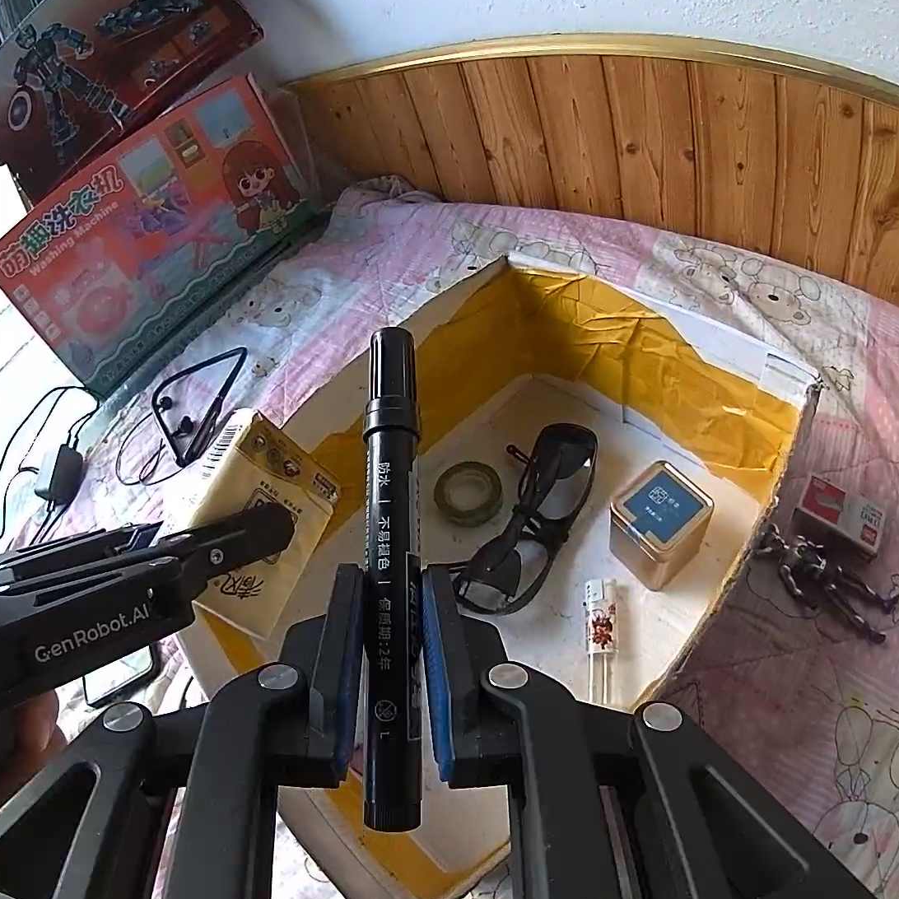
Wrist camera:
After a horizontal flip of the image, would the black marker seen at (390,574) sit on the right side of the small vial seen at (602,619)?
Yes

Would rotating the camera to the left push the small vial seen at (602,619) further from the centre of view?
Yes

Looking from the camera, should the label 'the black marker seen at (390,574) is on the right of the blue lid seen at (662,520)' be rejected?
Yes

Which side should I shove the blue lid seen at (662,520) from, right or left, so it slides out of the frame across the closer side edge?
Left

